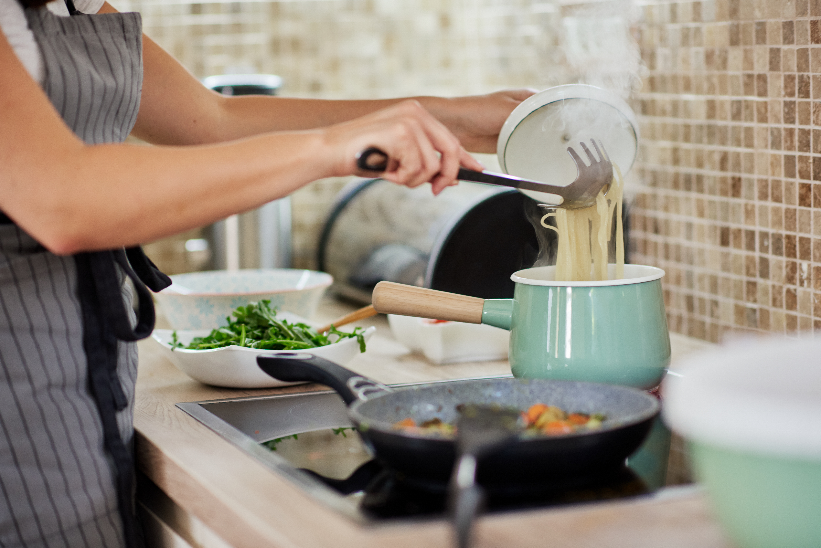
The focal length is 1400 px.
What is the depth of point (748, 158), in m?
1.842
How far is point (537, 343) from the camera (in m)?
1.488
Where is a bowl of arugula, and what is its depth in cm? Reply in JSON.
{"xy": [252, 342], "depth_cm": 170.9}
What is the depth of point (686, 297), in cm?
202.4
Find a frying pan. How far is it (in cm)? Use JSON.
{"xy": [500, 392], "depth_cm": 135.7}
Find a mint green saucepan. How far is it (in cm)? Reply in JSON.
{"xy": [562, 324], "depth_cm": 147.0}
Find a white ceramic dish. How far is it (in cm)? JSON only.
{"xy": [241, 359], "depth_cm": 163.2}
